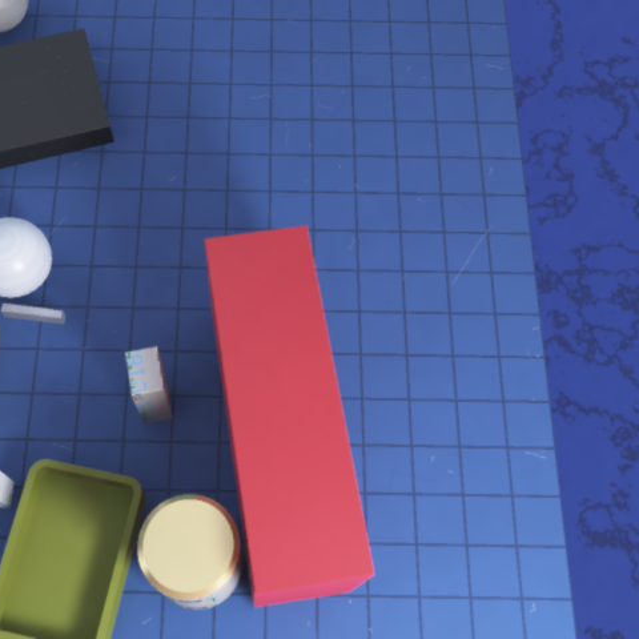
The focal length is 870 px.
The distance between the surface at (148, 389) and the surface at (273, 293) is 12.1 cm.
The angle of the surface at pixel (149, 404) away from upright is 0°.
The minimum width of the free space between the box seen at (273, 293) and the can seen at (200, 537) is 0.4 cm.
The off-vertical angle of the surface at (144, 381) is 90°.
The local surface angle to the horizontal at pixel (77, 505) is 0°.
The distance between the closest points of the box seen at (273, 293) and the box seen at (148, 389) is 4.4 cm.
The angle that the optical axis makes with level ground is 68°.
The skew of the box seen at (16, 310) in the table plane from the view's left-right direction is 6°.
